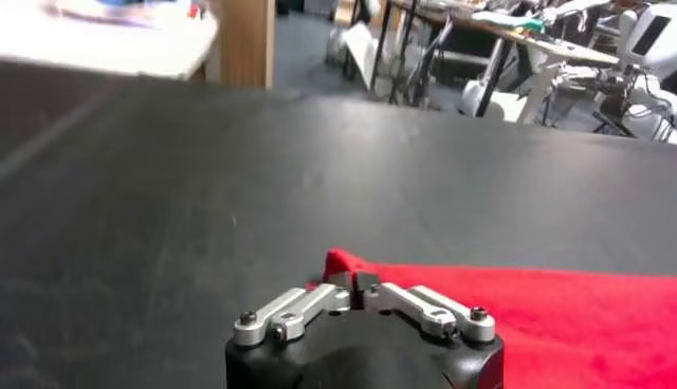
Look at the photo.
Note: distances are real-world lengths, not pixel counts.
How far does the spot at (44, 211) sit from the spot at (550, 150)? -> It's about 57.8 cm.
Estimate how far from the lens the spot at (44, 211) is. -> I'd estimate 24.2 cm.
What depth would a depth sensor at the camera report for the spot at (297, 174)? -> Maybe 33.7 cm.
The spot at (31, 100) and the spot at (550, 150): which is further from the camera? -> The spot at (550, 150) is farther.
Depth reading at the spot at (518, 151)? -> Around 47.6 cm.
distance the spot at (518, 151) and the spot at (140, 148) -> 46.1 cm
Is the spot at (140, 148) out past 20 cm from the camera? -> Yes.
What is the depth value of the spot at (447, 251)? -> Somewhere near 28.6 cm.
